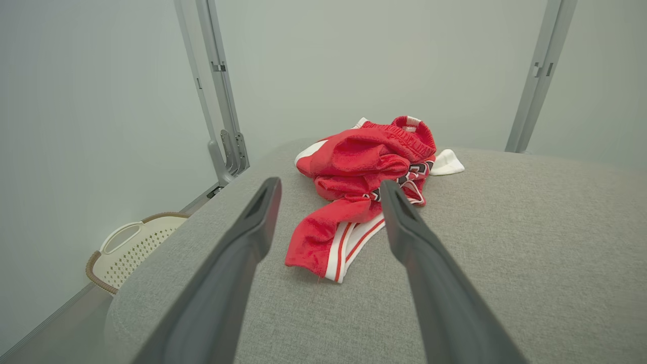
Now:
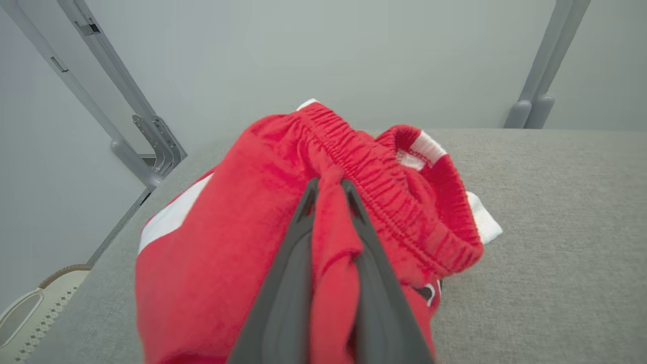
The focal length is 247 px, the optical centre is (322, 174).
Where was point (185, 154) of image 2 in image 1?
[248, 165]
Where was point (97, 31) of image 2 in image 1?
[223, 70]
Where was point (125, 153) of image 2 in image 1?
[215, 152]
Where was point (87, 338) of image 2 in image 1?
[250, 192]
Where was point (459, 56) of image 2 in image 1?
[460, 116]
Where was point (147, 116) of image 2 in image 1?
[232, 132]
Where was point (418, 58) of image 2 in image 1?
[432, 114]
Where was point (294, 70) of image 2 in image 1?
[348, 112]
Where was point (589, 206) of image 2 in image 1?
[513, 169]
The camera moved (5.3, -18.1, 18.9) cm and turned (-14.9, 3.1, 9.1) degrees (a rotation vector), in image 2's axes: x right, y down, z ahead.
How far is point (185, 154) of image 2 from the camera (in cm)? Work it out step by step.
Same point in image 1: (248, 165)
Lens distortion: small
Without the rotation = (248, 165) rotated by (14.9, -3.1, -9.1) degrees = (224, 112)
Parallax in y = 112 - 154 = -42 px
Pixels from centre = 112 - 174 = -62 px
Depth = (focal length * move down - pixels from centre * move ahead) / parallax = (247 * (-18.1) - (-62) * 18.9) / (-42) = (-4470.7 - (-1171.8)) / (-42) = -3298.9 / (-42) = 78.5 cm
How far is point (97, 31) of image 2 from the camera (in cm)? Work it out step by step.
Same point in image 1: (223, 70)
Lens distortion: too large to triangulate
Estimated depth ~ 52.7 cm
